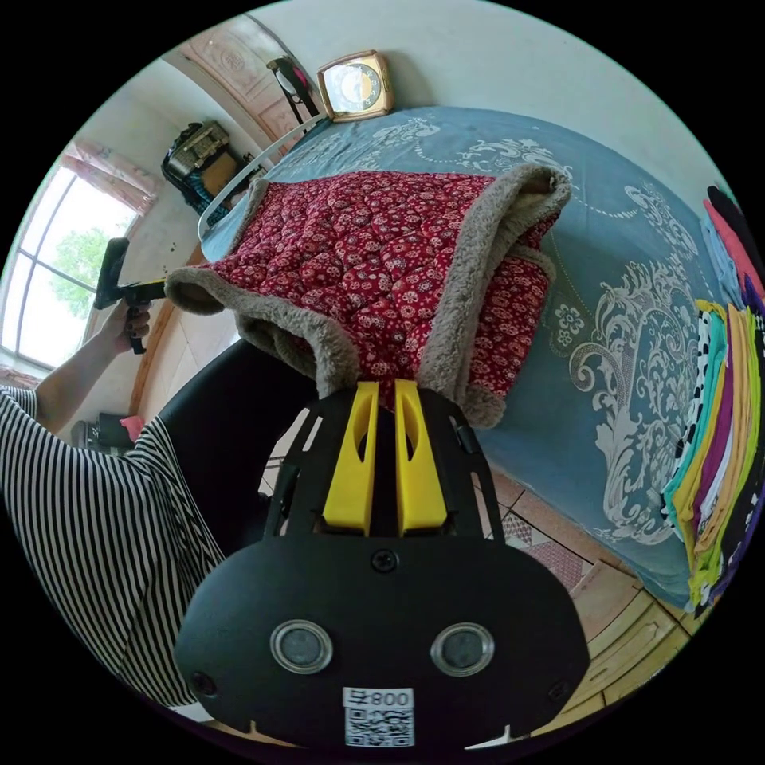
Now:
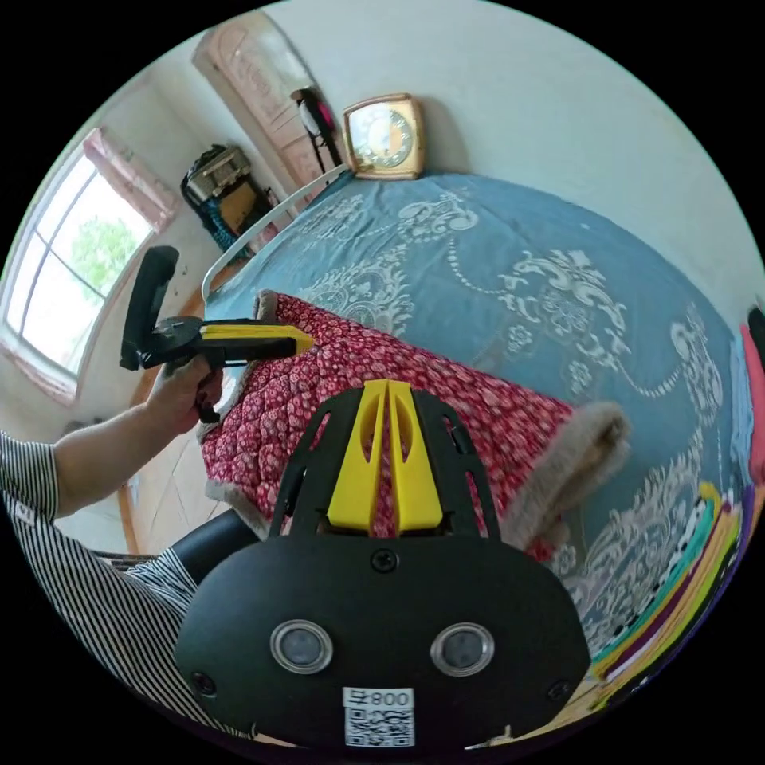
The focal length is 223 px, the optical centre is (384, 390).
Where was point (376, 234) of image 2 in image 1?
[354, 150]
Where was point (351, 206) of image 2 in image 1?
[330, 141]
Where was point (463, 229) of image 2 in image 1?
[427, 135]
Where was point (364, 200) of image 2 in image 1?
[342, 135]
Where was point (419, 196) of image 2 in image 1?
[390, 123]
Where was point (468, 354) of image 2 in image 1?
hidden
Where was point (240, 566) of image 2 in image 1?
on the gripper
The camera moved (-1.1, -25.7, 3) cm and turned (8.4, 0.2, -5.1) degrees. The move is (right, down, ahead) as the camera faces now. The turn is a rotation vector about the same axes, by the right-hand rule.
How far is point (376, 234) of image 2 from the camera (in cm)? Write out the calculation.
Match in image 1: (354, 150)
Lens distortion: too large to triangulate
Estimated depth ≈ 52.7 cm
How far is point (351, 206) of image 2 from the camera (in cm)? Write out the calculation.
Match in image 1: (330, 141)
Lens distortion: too large to triangulate
Estimated depth ≈ 64.6 cm
